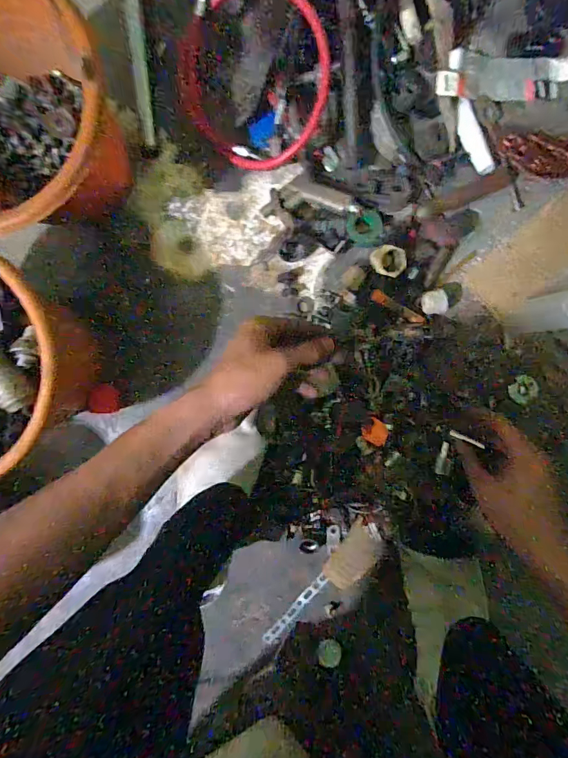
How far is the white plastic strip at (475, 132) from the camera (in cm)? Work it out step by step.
Edges: (459, 99), (489, 174)
Physical span ≈ 9.8 cm
Span in pixels = sqrt((489 - 459)^2 + (174 - 99)^2) = 81 px
Focal length ≈ 400 px
Distance from the camera = focal length * physical span / span in pixels = 400 * 9.8 / 81 = 48.4 cm
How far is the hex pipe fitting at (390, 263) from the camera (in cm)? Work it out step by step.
Edges: (369, 261), (407, 261)
Physical span ≈ 4.5 cm
Span in pixels = 407 - 369 = 38 px
Distance from the camera = focal length * physical span / span in pixels = 400 * 4.5 / 38 = 47.4 cm
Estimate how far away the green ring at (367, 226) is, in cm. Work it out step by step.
Edges: (345, 228), (384, 228)
Physical span ≈ 4.8 cm
Span in pixels = 384 - 345 = 39 px
Distance from the camera = focal length * physical span / span in pixels = 400 * 4.8 / 39 = 49.2 cm
